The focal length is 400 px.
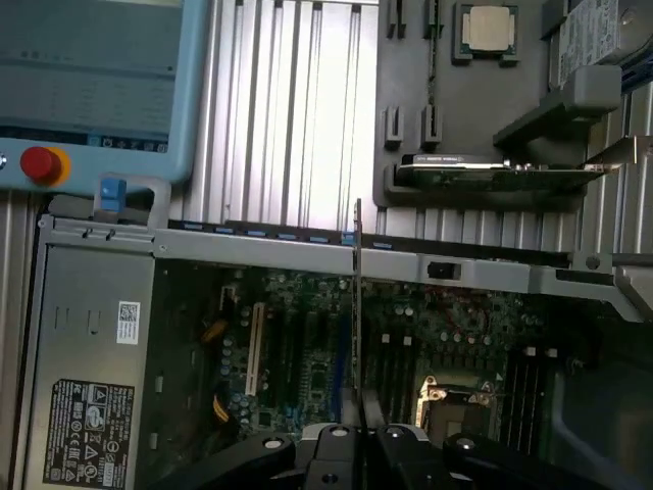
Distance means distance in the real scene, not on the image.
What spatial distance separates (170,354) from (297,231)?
0.541 ft

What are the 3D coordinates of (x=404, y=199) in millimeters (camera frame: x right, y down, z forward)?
(77, -49, 393)

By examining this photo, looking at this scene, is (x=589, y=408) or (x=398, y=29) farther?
(x=398, y=29)

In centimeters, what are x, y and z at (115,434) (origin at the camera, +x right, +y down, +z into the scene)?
(-12.7, 11.2, 24.1)

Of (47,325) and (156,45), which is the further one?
(156,45)

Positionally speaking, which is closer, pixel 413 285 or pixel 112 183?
pixel 112 183

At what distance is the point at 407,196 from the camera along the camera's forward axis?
0.38 metres

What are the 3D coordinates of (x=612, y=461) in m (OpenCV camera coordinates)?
(0.219, 0.162, 0.303)

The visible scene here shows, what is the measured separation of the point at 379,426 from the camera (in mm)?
117

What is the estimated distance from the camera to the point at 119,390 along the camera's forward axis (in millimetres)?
241

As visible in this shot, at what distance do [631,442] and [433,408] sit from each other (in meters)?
0.15

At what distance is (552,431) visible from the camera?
1.245ft

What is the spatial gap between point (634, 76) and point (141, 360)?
0.39 meters

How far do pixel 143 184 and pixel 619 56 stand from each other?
0.36 metres

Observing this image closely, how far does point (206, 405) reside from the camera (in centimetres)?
37.4

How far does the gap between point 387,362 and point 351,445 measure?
0.29m

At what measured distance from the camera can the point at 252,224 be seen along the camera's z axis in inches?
15.46

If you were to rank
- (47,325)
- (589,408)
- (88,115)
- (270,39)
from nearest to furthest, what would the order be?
1. (47,325)
2. (589,408)
3. (88,115)
4. (270,39)

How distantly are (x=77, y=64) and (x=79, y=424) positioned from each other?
0.33 meters

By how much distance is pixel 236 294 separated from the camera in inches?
15.26

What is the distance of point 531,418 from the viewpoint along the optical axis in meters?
0.38

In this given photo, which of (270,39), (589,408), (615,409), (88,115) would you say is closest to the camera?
(615,409)

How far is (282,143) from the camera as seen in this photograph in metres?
0.41
